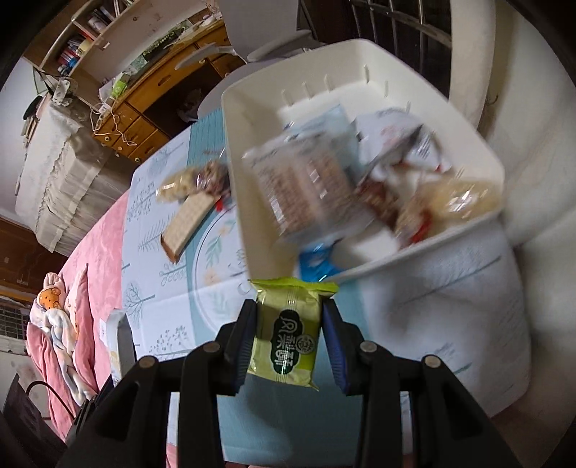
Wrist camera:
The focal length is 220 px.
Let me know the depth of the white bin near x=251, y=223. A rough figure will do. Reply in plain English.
Estimated at 197 millimeters.

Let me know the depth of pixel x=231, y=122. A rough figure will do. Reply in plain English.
Estimated at 250 millimeters.

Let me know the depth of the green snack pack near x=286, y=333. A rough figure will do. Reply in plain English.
Estimated at 113 millimeters.

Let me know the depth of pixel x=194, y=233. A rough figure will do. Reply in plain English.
Estimated at 323 millimeters.

